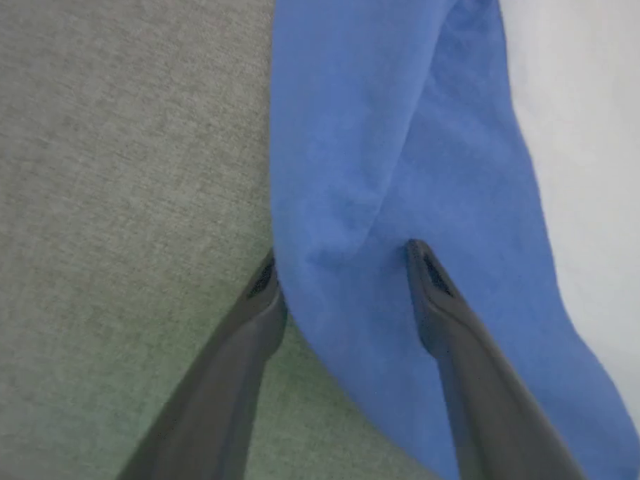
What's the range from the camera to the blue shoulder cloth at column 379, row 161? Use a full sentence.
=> The camera is separated from the blue shoulder cloth at column 379, row 161 by 10.6 cm.
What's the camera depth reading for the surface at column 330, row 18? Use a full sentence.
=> The surface at column 330, row 18 appears at a camera distance of 10.8 cm.
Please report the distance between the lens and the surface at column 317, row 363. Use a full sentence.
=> In this image, the depth of the surface at column 317, row 363 is roughly 11.1 cm.
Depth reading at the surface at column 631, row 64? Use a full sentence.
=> The range from the camera to the surface at column 631, row 64 is 13.8 cm.
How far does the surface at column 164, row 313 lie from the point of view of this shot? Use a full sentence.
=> From the viewpoint of this photo, the surface at column 164, row 313 is 9.9 cm away.
